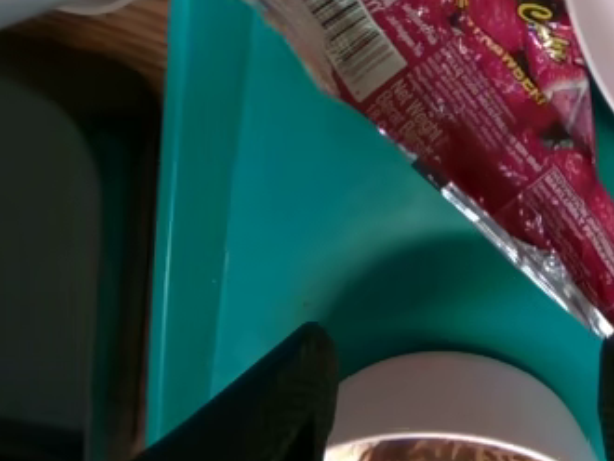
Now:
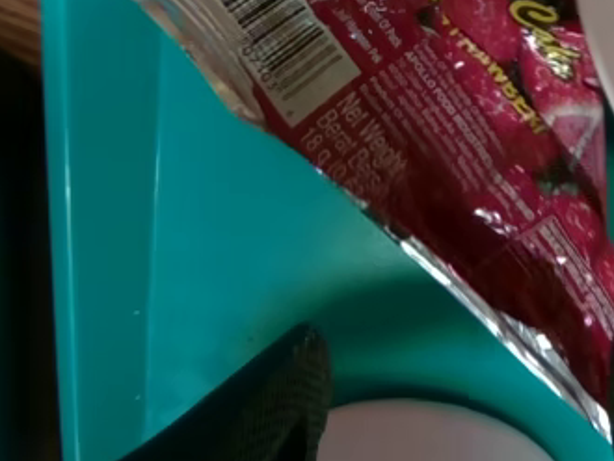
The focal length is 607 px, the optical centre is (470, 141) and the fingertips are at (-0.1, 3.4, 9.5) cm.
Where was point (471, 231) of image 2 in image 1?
[493, 183]
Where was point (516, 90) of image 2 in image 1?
[523, 73]
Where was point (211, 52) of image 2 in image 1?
[303, 45]
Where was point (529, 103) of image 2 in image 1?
[533, 82]
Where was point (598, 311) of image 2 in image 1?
[592, 238]
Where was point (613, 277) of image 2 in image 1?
[602, 208]
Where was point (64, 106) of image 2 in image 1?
[179, 98]
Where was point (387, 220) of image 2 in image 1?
[431, 170]
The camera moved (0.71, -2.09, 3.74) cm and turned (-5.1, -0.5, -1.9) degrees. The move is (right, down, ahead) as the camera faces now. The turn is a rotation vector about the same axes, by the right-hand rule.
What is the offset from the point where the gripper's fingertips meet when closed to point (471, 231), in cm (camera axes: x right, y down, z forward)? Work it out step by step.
Match in image 1: (493, 183)
Lens distortion: small
With the camera's turn undone = (493, 183) rotated by (5.1, 0.5, 1.9) degrees = (498, 130)
Shift in y = 130 - 231 = -101 px
Pixels from centre = 130 - 141 = -11 px
Depth = (focal length * move down - pixels from centre * move ahead) / shift = (607 * (-2.09) - (-11) * 3.74) / (-101) = (-1268.63 - (-41.14)) / (-101) = -1227.49 / (-101) = 12.2 cm
Right of the camera = (x - centre x) * depth / focal length = (471 - 470) * 12.2 / 607 = 0.0 cm
Down from the camera = (y - centre y) * depth / focal length = (231 - 141) * 12.2 / 607 = 1.8 cm
From the fingertips = (right, down, depth) - fingertips = (0.0, 1.8, 12.2) - (-0.1, 3.4, 9.5) = (0.1, -1.6, 2.7) cm
Between the fingers? no
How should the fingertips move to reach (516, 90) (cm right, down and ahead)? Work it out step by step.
Match in image 1: (523, 73)
Lens distortion: small
With the camera's turn undone = (523, 73) rotated by (5.1, 0.5, 1.9) degrees = (532, 19)
Shift in y = 19 - 90 = -71 px
Pixels from centre = 19 - 141 = -122 px
Depth = (focal length * move down - pixels from centre * move ahead) / shift = (607 * (-2.09) - (-122) * 3.74) / (-71) = (-1268.63 - (-456.28)) / (-71) = -812.35 / (-71) = 11.4 cm
Right of the camera = (x - centre x) * depth / focal length = (516 - 470) * 11.4 / 607 = 0.9 cm
Down from the camera = (y - centre y) * depth / focal length = (90 - 141) * 11.4 / 607 = -1.0 cm
From the fingertips = (right, down, depth) - fingertips = (0.9, -1.0, 11.4) - (-0.1, 3.4, 9.5) = (1.0, -4.4, 1.9) cm
Between the fingers? no
